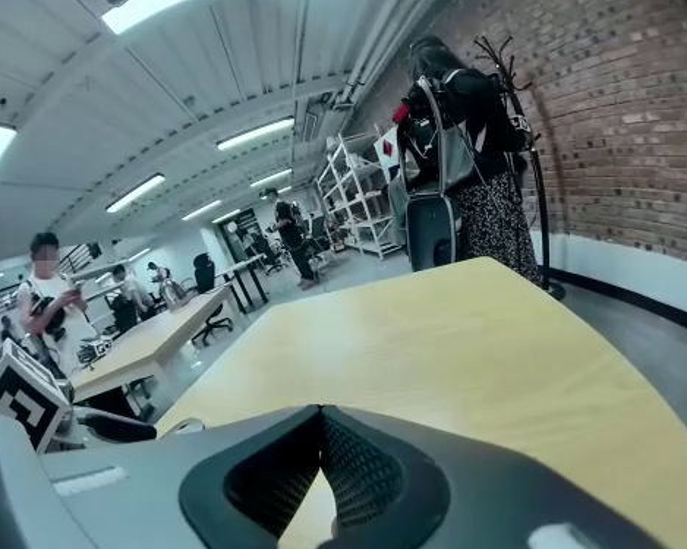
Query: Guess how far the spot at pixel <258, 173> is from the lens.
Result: 4.36m
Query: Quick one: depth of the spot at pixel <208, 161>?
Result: 3.66m
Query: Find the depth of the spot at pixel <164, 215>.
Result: 3.84m
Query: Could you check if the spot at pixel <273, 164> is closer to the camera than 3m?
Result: no
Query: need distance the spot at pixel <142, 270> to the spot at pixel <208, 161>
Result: 2.83m
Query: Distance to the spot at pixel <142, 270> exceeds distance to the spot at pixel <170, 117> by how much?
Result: 1.86m
